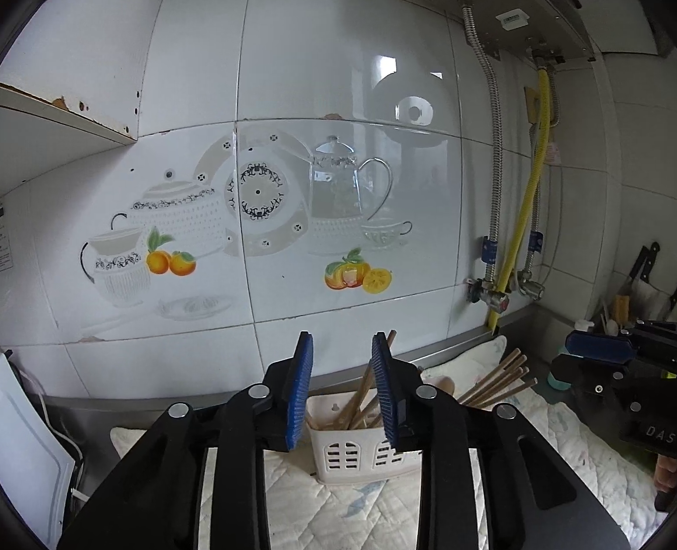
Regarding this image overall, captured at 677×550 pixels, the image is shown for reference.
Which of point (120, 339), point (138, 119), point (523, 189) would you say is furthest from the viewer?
point (523, 189)

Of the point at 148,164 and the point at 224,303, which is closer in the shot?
the point at 148,164

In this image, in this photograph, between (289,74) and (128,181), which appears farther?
(289,74)

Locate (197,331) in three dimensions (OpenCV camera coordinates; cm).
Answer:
(-18.4, 7.4, 31.3)

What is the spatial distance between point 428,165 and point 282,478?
0.511m

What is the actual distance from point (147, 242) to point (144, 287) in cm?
5.7

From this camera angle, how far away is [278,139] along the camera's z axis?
10.95 inches

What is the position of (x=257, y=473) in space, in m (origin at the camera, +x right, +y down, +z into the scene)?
(-0.020, 0.050, 0.052)

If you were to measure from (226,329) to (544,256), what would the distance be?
701 millimetres

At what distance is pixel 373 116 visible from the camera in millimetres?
306

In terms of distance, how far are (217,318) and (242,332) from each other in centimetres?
3.9

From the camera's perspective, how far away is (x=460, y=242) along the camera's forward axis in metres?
0.415

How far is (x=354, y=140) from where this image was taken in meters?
0.308

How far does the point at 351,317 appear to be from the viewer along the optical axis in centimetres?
38.5

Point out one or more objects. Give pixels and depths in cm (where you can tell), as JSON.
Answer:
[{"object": "quilted cloth", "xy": [331, 509]}, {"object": "tiled wall", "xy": [340, 77], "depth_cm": 27.5}]

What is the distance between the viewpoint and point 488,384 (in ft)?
0.941

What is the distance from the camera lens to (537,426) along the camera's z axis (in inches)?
13.10

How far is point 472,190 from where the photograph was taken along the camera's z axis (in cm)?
39.4
